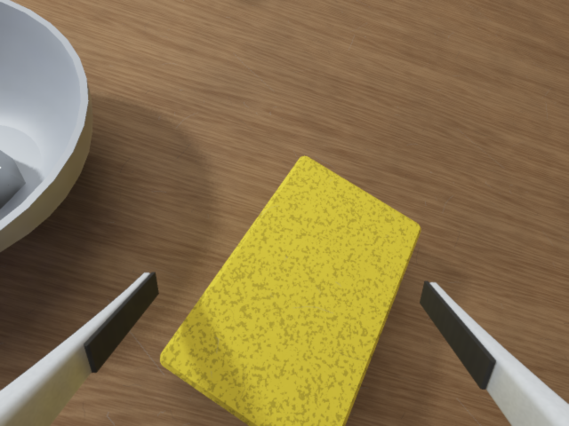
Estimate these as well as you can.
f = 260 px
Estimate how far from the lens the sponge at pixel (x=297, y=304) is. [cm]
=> Around 11.1 centimetres
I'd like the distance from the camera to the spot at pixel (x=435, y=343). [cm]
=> Around 15.4 centimetres
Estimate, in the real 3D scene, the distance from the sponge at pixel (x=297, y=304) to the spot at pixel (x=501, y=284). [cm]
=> Around 15.5 centimetres
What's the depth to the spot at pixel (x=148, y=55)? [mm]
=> Around 197 millimetres
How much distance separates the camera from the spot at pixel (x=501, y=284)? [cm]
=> Around 17.5 centimetres
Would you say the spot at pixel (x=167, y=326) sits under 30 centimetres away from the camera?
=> Yep
